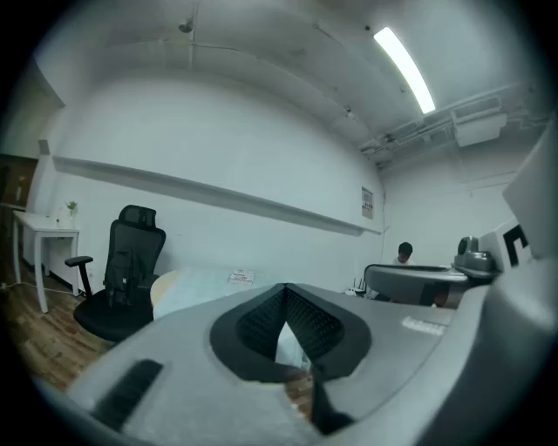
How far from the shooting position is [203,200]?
1229 millimetres

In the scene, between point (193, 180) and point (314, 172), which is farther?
point (314, 172)

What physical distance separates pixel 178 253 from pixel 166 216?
1.286ft

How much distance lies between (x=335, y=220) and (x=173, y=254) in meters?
2.045

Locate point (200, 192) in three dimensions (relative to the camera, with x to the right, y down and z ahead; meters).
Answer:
(-0.836, -0.297, 1.222)

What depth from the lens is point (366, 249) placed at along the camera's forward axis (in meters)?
2.270

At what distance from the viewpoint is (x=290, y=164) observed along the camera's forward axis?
1.525 m

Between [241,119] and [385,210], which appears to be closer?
[241,119]

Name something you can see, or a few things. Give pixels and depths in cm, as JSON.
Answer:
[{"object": "table", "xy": [196, 283], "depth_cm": 69.6}]

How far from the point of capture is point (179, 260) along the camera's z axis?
3.503ft

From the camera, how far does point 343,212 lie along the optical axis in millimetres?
1870

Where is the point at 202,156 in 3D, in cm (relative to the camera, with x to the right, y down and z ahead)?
(-77.7, -64.3, 110.2)

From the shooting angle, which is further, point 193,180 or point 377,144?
point 377,144

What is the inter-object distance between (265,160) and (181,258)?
1.347 metres

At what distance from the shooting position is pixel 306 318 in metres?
0.078

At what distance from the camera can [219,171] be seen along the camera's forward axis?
3.833ft

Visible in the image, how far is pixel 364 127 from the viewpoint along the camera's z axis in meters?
1.757

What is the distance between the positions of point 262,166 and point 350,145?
196.7 cm
